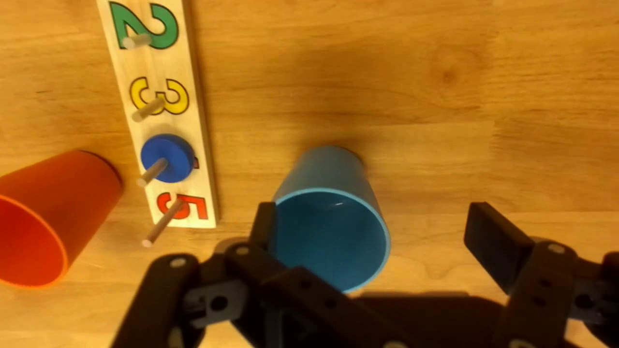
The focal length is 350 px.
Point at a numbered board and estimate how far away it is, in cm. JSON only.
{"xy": [155, 70], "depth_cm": 24.0}
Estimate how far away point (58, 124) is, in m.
0.28
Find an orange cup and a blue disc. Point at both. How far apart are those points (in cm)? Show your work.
Orange cup: pixel (59, 194), depth ≈ 23.7 cm
Blue disc: pixel (166, 146), depth ≈ 25.4 cm
Difference across the image ≈ 7.2 cm
Depth difference = 25.4 - 23.7 = 1.7 cm
Total distance = sqrt(difference across the image^2 + depth difference^2) = sqrt(7.2^2 + 1.7^2) = 7.4 cm
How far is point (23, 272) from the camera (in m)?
0.25
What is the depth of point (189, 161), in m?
0.26
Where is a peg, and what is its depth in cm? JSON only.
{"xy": [177, 206], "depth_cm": 28.1}
